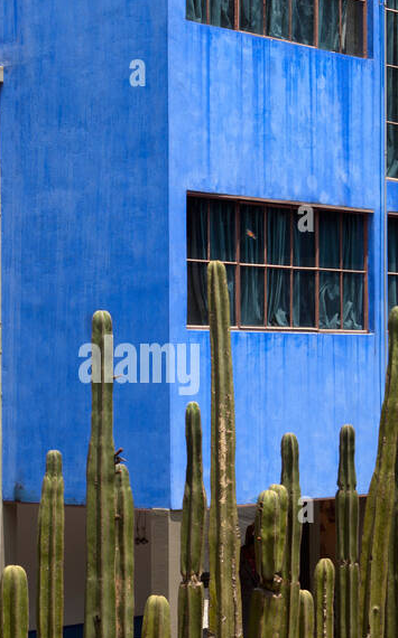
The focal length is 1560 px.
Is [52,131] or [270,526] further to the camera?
[52,131]

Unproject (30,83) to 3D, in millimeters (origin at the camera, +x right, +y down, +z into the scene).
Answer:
(-1710, -2392, 15996)

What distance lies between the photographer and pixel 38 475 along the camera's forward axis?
52.4ft

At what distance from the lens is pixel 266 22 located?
53.5 ft

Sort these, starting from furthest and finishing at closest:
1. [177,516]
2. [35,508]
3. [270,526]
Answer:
[35,508]
[177,516]
[270,526]

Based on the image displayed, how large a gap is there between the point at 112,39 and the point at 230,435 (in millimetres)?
5912

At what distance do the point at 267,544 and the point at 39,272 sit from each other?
6.08 m

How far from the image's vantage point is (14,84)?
52.9ft

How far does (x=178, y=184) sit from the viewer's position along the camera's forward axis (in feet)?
49.4

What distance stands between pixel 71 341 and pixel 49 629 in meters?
6.49

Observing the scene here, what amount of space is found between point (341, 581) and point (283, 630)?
97cm

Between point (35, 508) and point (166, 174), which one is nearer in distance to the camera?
point (166, 174)

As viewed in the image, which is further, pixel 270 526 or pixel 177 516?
pixel 177 516

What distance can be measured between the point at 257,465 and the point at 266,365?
1.05 meters

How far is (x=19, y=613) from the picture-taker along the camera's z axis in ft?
29.7

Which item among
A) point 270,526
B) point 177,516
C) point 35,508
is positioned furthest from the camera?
point 35,508

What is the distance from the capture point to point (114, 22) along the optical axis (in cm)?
1528

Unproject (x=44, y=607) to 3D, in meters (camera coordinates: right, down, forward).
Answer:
(-0.94, 1.75, 9.37)

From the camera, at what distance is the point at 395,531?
1185cm

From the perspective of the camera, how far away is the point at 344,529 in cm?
1130

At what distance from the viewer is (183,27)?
15133mm

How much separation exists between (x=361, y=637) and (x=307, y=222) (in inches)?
251

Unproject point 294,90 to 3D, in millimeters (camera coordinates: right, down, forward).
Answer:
(985, -2372, 16451)
